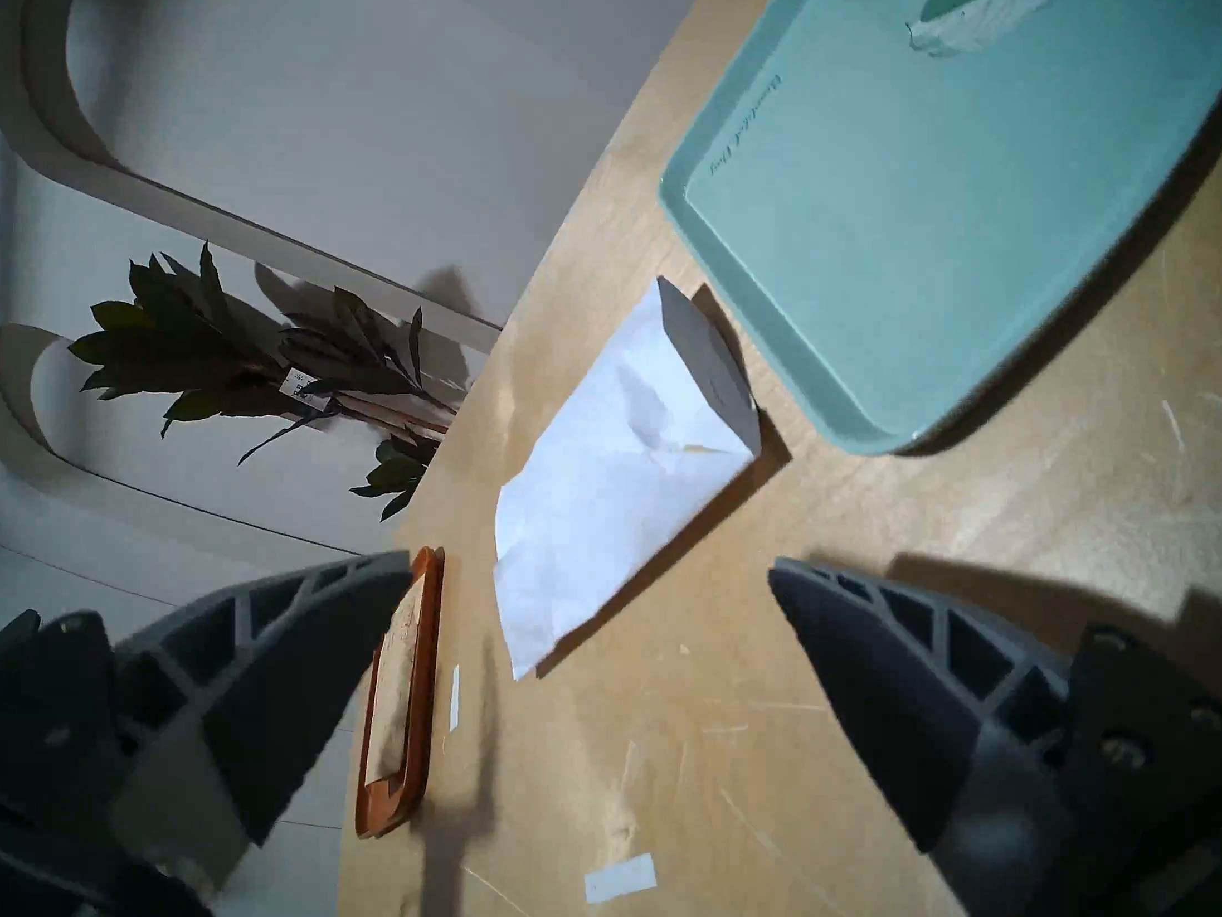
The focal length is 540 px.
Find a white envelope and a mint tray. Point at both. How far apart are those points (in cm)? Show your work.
White envelope: pixel (616, 483), depth ≈ 20.4 cm
Mint tray: pixel (925, 205), depth ≈ 15.2 cm
Difference across the image ≈ 12.8 cm
Depth difference = 20.4 - 15.2 = 5.2 cm
Straight-line distance = √(difference across the image² + depth difference²) = √(12.8² + 5.2²) = 13.8 cm
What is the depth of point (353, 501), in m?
2.09
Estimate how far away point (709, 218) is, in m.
0.26
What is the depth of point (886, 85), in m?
0.18
